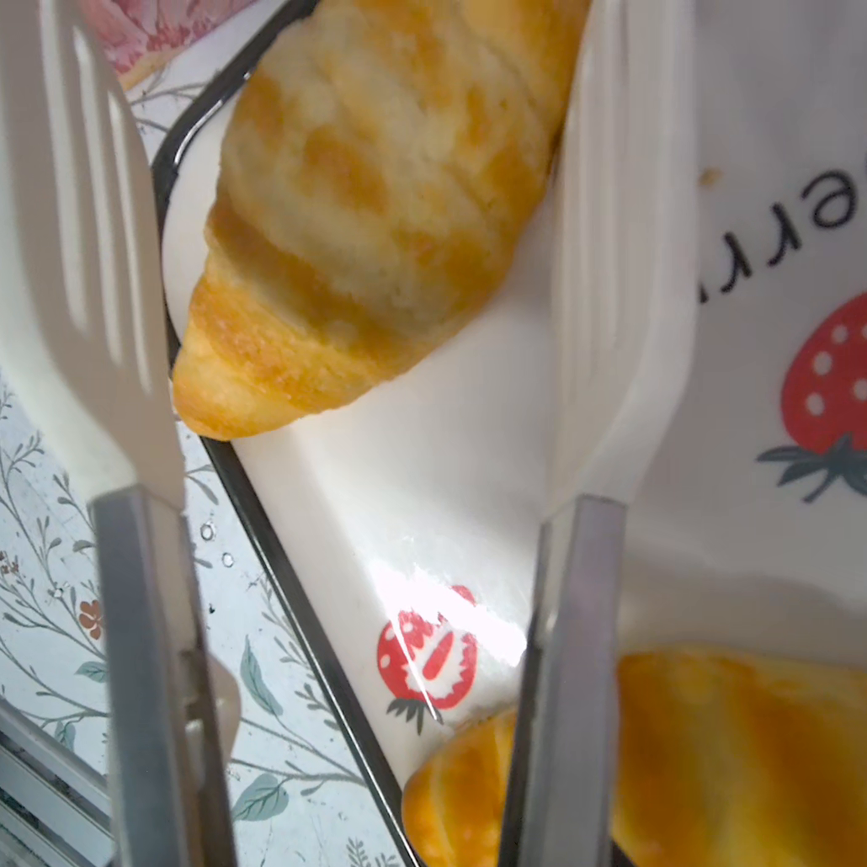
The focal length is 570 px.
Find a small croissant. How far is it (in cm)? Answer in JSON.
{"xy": [359, 228], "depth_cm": 11.1}
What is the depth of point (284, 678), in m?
0.20
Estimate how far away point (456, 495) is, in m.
0.16
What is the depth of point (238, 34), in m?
0.16
